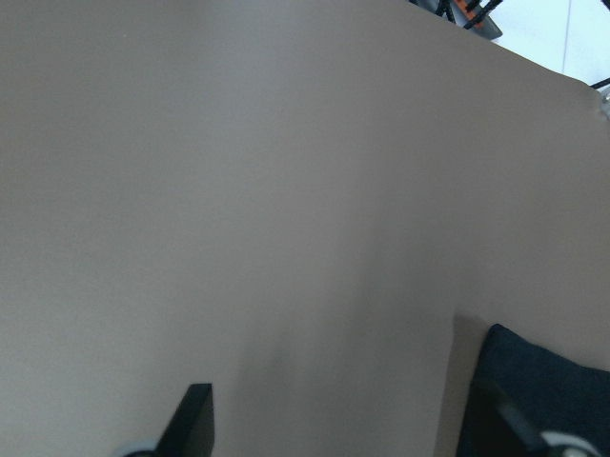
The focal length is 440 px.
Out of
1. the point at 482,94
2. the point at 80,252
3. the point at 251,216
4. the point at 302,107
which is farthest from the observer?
the point at 482,94

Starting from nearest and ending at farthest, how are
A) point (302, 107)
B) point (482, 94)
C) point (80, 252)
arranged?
point (80, 252) → point (302, 107) → point (482, 94)

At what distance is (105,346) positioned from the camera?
0.235 metres

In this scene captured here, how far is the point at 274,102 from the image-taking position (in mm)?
312

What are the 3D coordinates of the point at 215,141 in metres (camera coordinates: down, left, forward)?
(-0.059, 0.059, 0.293)

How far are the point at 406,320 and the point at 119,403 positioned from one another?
17.5cm

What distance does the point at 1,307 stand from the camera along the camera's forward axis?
22.9 cm

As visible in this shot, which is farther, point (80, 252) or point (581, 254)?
point (581, 254)

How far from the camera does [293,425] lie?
24.6 centimetres

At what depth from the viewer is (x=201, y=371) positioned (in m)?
0.244

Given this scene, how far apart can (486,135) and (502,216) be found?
2.69 inches

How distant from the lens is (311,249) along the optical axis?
287 mm

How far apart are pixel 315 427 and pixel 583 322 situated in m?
0.218

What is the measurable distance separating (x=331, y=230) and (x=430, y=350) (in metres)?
0.100

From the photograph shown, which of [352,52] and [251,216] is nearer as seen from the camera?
[251,216]

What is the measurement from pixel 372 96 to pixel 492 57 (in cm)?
12.5

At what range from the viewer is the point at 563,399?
0.293 m

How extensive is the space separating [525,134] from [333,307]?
0.745ft

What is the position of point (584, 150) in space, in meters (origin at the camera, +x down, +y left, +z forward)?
(-0.069, -0.240, 0.380)

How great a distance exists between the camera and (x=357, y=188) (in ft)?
1.020

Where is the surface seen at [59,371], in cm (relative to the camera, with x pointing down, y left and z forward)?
(7.2, 12.5, 22.5)

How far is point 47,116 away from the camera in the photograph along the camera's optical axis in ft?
0.877
